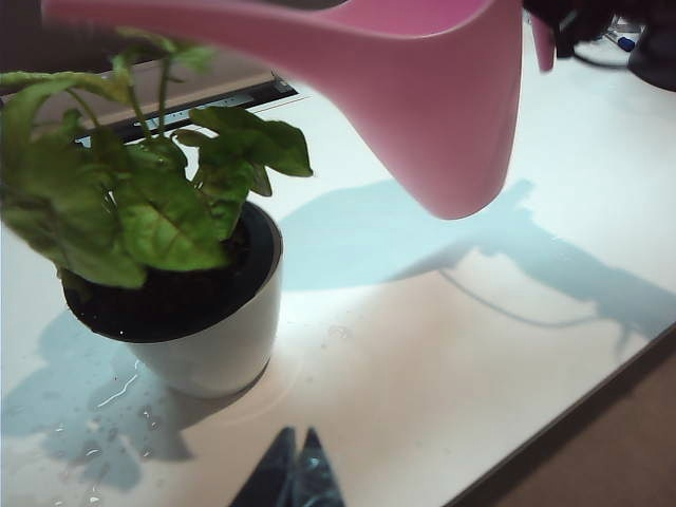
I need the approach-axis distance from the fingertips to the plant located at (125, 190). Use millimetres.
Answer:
149 mm
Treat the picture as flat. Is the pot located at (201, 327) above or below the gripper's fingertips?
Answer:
above
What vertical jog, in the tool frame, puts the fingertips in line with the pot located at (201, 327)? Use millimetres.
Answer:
94 mm down
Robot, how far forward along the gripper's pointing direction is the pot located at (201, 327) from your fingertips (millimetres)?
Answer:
160 mm
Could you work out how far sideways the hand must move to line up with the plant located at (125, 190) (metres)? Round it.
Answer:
0.10 m left
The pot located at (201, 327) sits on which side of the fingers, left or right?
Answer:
left
